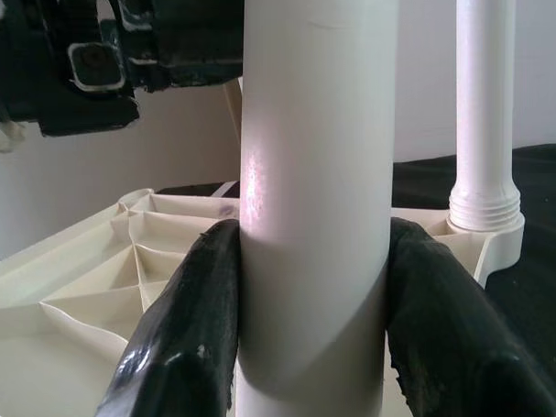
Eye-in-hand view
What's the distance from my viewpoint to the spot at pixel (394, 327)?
7.2 centimeters.

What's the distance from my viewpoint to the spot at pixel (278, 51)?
7.1 centimeters.

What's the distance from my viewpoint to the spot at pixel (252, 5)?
7.5 centimeters.

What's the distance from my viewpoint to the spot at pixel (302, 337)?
7.2 centimeters.

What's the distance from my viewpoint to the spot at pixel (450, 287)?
6.4 centimeters.

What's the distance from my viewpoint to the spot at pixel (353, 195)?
7.1 centimeters.

